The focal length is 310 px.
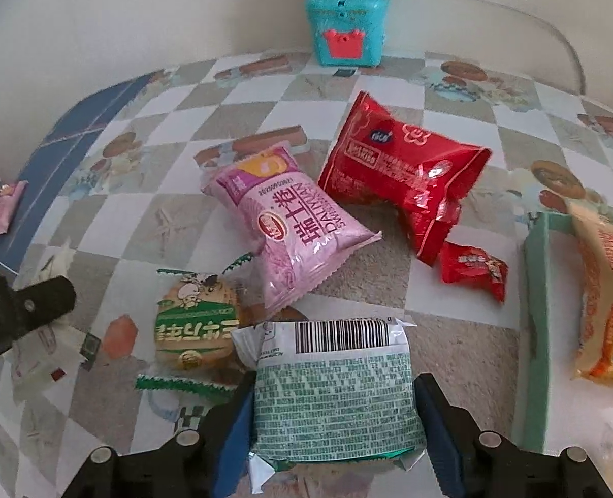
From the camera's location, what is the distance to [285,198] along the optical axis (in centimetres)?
15.8

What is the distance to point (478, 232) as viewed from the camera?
17.0 centimetres

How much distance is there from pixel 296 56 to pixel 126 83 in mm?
325

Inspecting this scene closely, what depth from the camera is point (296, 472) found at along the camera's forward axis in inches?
4.66

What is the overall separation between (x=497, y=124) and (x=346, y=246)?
20.0cm

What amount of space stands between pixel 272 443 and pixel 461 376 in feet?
0.322

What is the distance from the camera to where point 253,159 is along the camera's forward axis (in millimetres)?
184

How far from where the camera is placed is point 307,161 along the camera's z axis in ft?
0.729

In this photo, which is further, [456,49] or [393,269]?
[456,49]

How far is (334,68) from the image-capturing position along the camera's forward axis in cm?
30.6

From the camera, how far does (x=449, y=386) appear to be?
0.420 feet

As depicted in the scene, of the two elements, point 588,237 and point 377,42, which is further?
point 377,42

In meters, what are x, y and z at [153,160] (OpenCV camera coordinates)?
(-0.145, -0.088, 0.265)

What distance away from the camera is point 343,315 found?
0.515 feet

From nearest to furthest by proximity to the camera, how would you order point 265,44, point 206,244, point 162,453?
point 162,453, point 206,244, point 265,44

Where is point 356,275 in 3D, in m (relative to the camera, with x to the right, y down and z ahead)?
(0.027, 0.014, 0.168)

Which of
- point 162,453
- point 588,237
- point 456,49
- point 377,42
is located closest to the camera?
point 162,453

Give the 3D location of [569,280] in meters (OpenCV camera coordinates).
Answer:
(0.158, 0.012, 0.140)

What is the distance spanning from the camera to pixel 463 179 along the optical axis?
0.138 m

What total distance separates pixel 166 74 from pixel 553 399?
55.9 centimetres

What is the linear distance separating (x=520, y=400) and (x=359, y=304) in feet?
0.330

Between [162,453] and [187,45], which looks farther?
[187,45]

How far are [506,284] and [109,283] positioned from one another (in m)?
0.261
